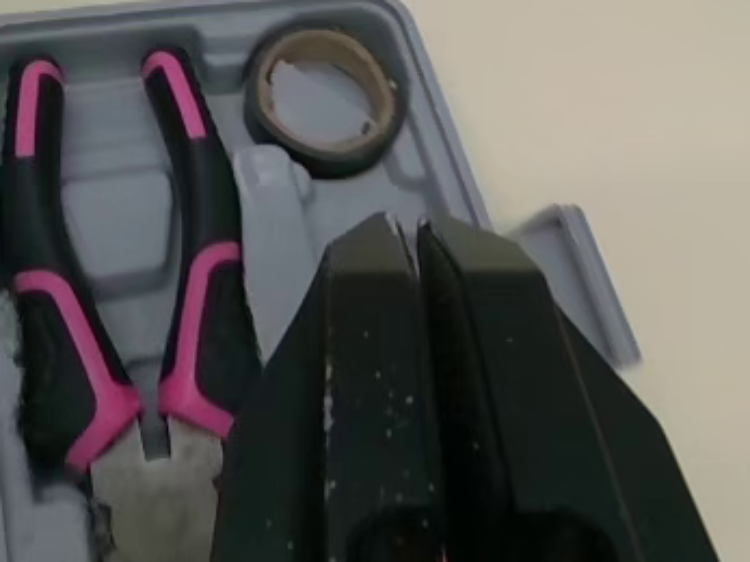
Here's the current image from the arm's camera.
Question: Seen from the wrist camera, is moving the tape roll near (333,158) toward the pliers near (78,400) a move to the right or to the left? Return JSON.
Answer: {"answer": "left"}

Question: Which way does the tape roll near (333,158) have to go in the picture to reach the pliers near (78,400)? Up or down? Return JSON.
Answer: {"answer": "down"}

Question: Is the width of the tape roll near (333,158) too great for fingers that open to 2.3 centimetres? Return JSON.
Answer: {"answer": true}

